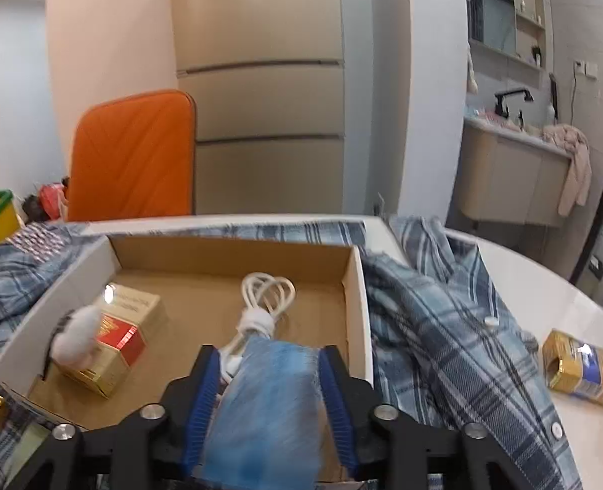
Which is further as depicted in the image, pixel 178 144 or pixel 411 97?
pixel 411 97

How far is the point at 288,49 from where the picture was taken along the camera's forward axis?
0.80m

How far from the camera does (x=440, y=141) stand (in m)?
1.04

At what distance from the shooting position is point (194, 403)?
7.3 cm

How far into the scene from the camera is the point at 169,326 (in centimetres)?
22.0

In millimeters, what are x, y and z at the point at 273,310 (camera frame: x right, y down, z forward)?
(-19, 46, 213)

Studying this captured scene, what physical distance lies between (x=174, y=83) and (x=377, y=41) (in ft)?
3.15

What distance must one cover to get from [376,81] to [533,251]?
4.763ft

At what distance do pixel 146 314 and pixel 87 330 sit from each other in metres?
0.06

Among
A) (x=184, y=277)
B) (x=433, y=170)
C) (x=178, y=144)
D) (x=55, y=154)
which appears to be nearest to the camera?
(x=184, y=277)

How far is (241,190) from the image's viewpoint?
3.387 feet

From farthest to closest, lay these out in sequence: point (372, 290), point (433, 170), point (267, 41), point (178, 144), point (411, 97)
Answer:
point (433, 170) > point (411, 97) > point (267, 41) > point (178, 144) > point (372, 290)

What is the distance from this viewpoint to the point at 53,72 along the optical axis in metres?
1.07

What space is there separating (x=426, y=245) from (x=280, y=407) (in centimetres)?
27.2

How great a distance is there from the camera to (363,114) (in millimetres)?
1421

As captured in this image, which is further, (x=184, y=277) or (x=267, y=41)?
(x=267, y=41)

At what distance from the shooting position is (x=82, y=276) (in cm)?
22.5

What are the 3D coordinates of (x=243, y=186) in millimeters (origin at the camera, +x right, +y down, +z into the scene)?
(-194, -202, 1023)

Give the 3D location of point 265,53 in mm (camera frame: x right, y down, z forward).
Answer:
(-93, -585, 803)

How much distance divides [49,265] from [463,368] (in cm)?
42.8

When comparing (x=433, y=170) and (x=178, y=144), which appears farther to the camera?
(x=433, y=170)

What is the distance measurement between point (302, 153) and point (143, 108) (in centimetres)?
62.4

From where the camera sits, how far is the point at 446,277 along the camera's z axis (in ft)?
0.90
